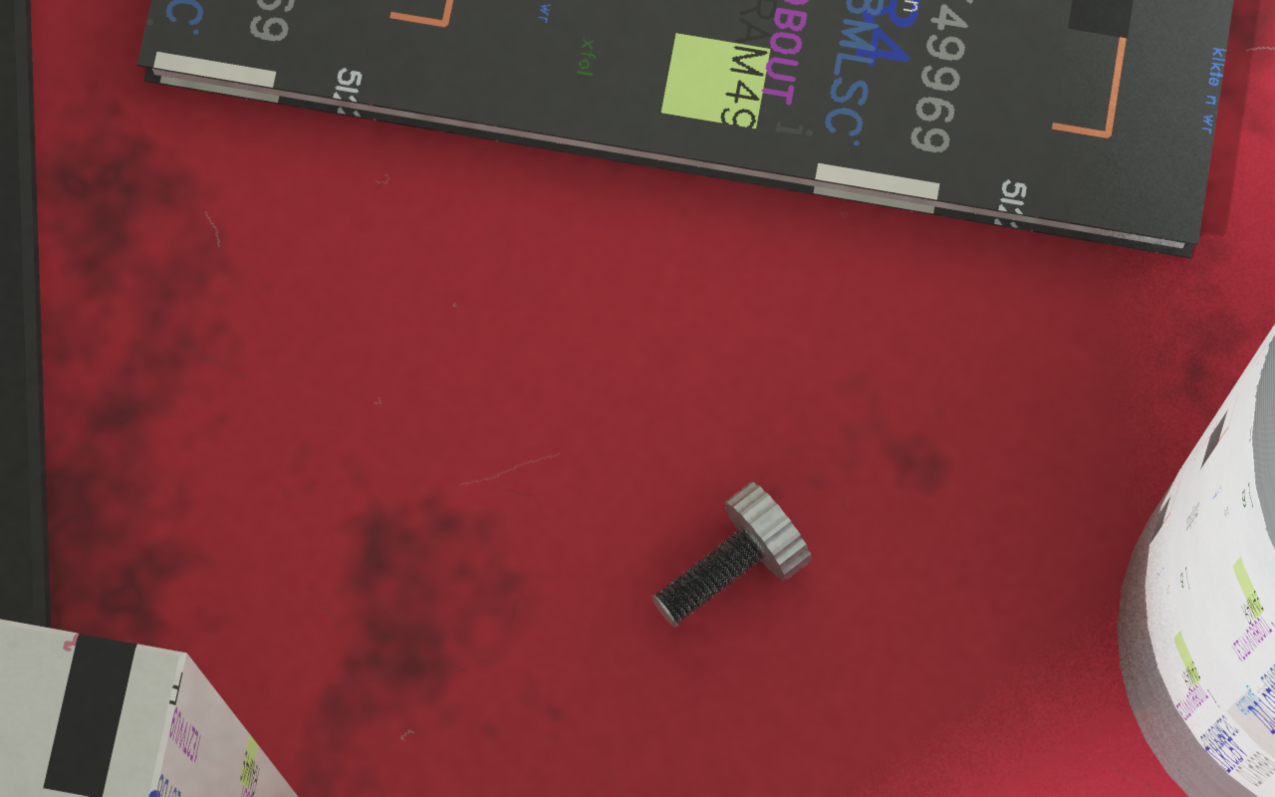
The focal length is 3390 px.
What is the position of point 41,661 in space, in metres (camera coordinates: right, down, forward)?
(-0.085, 0.038, 0.485)

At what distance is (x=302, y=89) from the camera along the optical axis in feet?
2.22

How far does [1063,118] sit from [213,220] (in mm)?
171

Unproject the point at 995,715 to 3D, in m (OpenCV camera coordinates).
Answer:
(0.069, 0.061, 0.655)

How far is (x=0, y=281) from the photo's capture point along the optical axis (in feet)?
2.19

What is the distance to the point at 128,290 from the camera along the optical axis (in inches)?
26.67

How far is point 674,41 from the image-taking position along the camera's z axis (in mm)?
679

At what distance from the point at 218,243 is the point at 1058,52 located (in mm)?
173

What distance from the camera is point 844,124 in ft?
2.21

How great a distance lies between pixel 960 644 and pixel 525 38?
149 millimetres

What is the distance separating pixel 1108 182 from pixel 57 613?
0.22m

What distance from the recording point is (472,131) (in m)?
0.68

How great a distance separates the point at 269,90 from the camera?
684mm

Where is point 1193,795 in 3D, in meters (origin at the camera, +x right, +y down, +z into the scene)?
(0.106, 0.076, 0.647)

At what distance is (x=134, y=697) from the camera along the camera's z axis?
483mm

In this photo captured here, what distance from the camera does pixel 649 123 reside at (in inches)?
26.57

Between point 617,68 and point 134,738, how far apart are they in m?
0.24

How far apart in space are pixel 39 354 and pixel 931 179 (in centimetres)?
18.0
